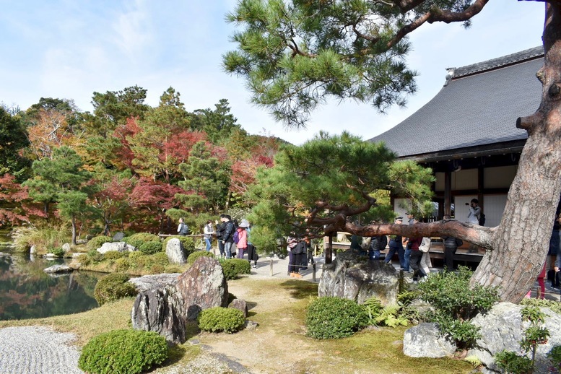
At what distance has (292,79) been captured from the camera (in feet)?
14.4

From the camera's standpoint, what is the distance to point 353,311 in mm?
5727

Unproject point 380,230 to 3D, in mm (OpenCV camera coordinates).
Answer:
(1577, 691, 6078)

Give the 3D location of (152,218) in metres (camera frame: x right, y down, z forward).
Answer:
(-7.24, 1.78, 21.77)

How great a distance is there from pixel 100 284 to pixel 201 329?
135 inches

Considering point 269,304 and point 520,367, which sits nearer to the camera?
point 520,367

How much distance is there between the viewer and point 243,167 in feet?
64.4

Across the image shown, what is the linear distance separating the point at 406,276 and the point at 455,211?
20.2ft

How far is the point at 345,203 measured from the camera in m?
6.16

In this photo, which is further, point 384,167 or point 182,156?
point 182,156

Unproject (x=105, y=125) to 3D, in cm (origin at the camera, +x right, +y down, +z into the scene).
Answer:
(-1138, -396, 2492)

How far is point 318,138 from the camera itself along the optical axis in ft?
19.3

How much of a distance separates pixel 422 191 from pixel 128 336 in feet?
16.2

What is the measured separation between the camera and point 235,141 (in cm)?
2325

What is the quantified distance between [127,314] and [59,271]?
847 cm

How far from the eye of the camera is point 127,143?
22.0 metres

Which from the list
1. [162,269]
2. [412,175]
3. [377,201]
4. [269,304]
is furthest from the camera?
[377,201]

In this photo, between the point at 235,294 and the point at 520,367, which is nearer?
the point at 520,367

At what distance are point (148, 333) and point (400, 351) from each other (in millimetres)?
3135

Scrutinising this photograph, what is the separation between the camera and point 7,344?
539 cm

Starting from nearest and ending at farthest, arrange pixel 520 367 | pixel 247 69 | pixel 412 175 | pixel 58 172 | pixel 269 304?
pixel 520 367, pixel 247 69, pixel 412 175, pixel 269 304, pixel 58 172

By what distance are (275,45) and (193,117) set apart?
120 ft

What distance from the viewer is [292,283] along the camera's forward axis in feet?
31.6
